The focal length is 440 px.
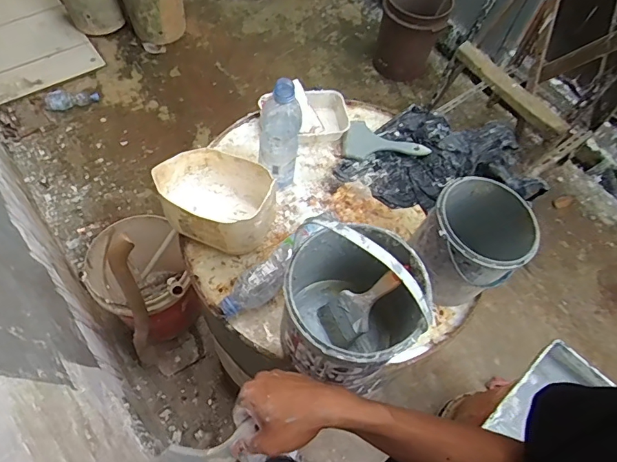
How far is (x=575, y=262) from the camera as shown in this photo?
2.024 meters

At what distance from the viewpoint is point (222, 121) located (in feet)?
7.471

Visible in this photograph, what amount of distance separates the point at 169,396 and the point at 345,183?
1084mm

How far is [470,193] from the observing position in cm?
73.4

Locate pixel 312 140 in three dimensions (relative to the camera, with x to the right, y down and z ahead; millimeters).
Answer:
(7, -184, 900)

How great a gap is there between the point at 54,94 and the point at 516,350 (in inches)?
94.65

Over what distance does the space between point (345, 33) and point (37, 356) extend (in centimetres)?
240.4

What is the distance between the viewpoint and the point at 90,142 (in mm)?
2051

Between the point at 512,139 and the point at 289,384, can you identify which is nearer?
the point at 289,384

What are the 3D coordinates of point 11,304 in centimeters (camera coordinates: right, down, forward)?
(-51.7, 12.7, 75.3)

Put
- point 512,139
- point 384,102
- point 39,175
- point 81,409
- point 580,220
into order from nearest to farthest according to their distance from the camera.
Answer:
point 81,409
point 512,139
point 39,175
point 580,220
point 384,102

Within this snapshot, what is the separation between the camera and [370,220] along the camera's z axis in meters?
0.842

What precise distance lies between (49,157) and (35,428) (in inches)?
68.98

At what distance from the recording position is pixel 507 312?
1.854 metres

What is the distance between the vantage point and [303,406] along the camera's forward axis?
0.419 meters

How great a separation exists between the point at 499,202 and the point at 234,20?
2.358m

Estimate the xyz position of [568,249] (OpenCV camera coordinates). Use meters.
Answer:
(1.170, 0.083, 2.049)

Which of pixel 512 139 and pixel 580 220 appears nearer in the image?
pixel 512 139

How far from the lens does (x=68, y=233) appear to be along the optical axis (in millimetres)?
1804

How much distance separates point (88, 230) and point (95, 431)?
4.022ft

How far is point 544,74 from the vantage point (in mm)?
1500

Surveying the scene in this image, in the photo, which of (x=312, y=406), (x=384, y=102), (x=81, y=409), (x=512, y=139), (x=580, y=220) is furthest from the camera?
(x=384, y=102)

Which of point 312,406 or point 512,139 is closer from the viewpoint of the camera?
point 312,406
